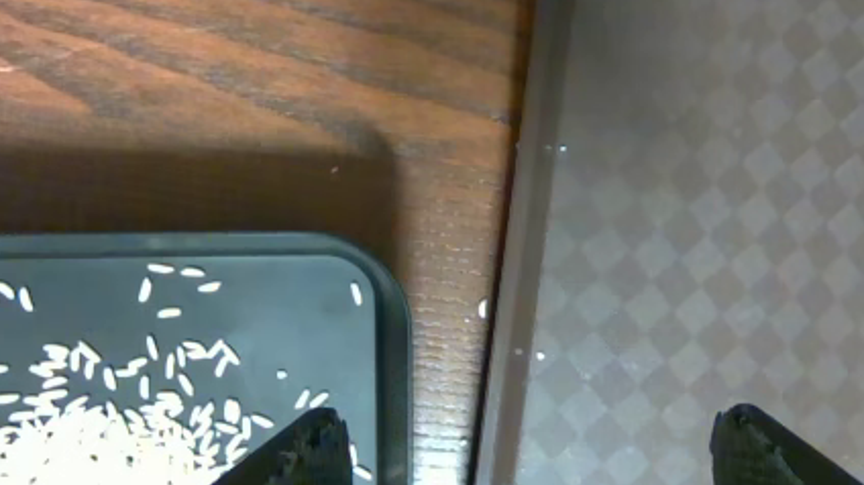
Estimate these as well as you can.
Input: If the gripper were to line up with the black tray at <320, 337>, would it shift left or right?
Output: left
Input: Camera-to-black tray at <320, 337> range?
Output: 0.201 m
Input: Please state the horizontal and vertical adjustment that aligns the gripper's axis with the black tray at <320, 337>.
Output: 0.062 m to the left, 0.052 m down
